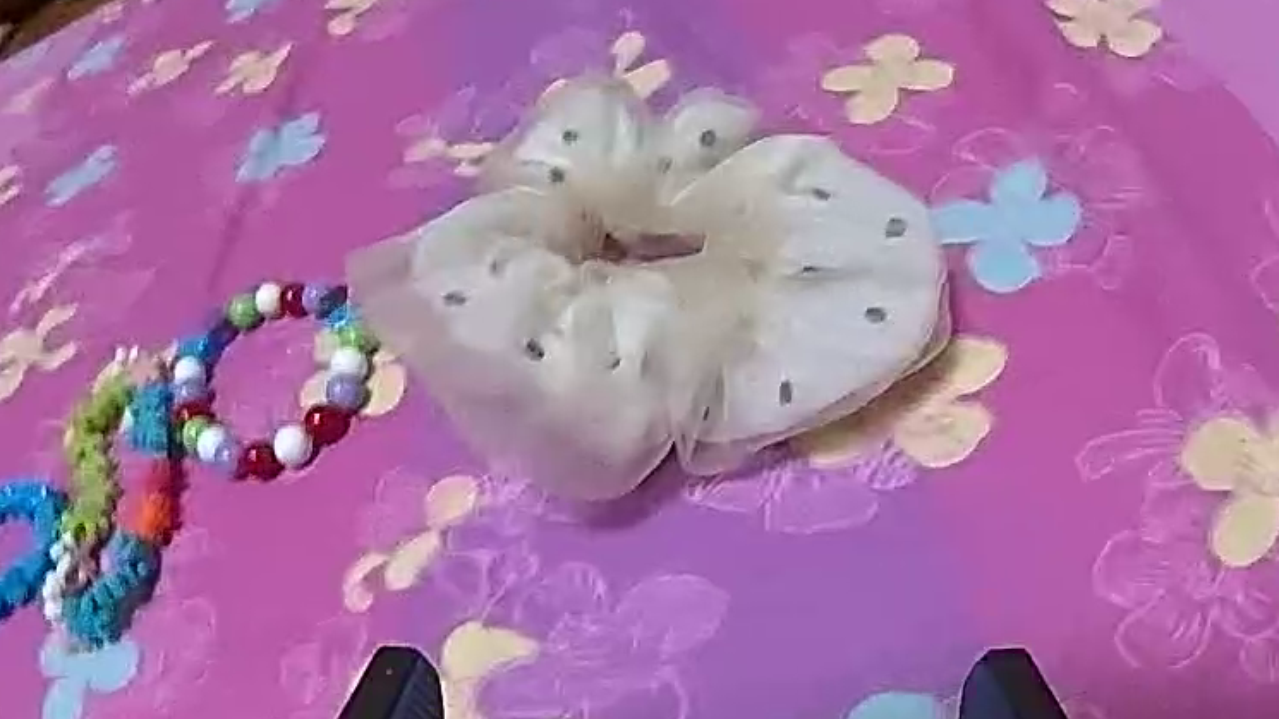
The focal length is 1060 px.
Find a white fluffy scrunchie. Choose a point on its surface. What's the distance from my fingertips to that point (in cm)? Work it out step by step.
Where the fingertips would meet: at (692, 695), depth ≈ 12.9 cm
White fluffy scrunchie: at (678, 280), depth ≈ 20.7 cm
Ahead = object depth - fingertip depth = 20.7 - 12.9 = 7.8 cm
Right of the fingertips ≈ -0.2 cm
Down from the fingertips ≈ -6.1 cm
Distance = sqrt(ahead^2 + right^2 + down^2) = sqrt(7.8^2 + (-0.2)^2 + (-6.1)^2) = 9.9 cm
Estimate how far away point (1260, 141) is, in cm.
23.3
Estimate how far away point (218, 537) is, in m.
0.239
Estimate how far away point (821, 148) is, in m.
0.223
